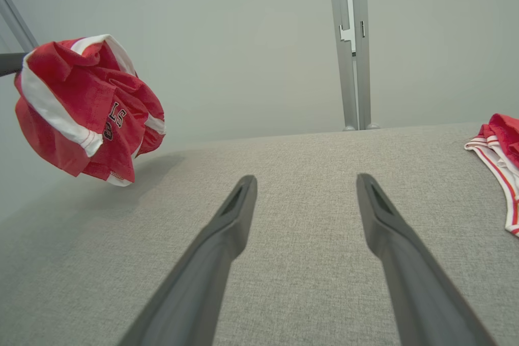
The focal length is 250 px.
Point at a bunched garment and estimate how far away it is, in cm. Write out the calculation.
Position in the image: (89, 107)
Opposite edges: (41, 45), (133, 180)
Span in the image = sqrt((133 - 41)^2 + (180 - 45)^2) = 163 px
Physical span: about 18.0 cm
Distance = focal length * physical span / span in the image = 250 * 18.0 / 163 = 27.6 cm
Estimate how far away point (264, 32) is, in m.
0.630
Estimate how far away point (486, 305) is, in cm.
16.1
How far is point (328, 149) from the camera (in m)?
0.374
